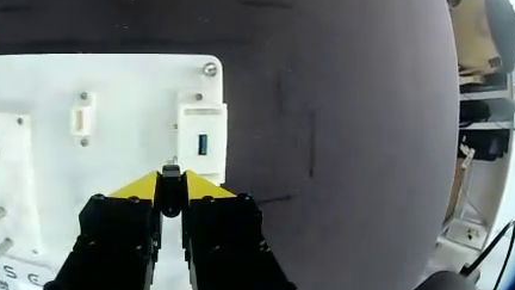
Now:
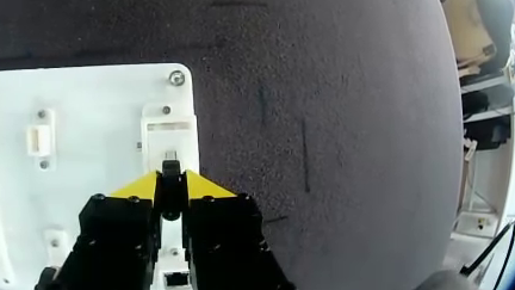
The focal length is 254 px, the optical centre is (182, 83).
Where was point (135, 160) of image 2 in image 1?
[170, 140]
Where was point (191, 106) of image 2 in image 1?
[221, 95]
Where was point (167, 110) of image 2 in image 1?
[199, 97]
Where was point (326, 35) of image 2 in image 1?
[340, 36]
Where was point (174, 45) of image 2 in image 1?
[207, 39]
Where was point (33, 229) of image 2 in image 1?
[69, 204]
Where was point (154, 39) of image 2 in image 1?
[189, 32]
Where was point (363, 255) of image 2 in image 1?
[357, 241]
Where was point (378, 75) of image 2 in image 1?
[384, 77]
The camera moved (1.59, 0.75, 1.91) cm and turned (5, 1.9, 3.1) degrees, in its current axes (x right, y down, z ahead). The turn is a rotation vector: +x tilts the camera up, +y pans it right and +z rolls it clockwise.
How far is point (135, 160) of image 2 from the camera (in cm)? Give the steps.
In image 1: (170, 140)
Lens distortion: small
Corrected for the turn = (170, 140) rotated by (-5, -1.9, -3.1) degrees = (165, 165)
Parallax in x = 165 - 135 = 30 px
Pixels from centre = 165 - 182 = -17 px
Depth = (focal length * move right - pixels from centre * move ahead) / parallax = (254 * 1.59 - (-17) * 1.91) / 30 = (403.86 - (-32.47)) / 30 = 436.33 / 30 = 14.5 cm
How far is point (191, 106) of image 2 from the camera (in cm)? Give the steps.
In image 1: (221, 95)
Lens distortion: small
Corrected for the turn = (221, 95) rotated by (-5, -1.9, -3.1) degrees = (214, 115)
Parallax in x = 214 - 191 = 23 px
Pixels from centre = 214 - 182 = 32 px
Depth = (focal length * move right - pixels from centre * move ahead) / parallax = (254 * 1.59 - 32 * 1.91) / 23 = (403.86 - 61.12) / 23 = 342.74 / 23 = 14.9 cm
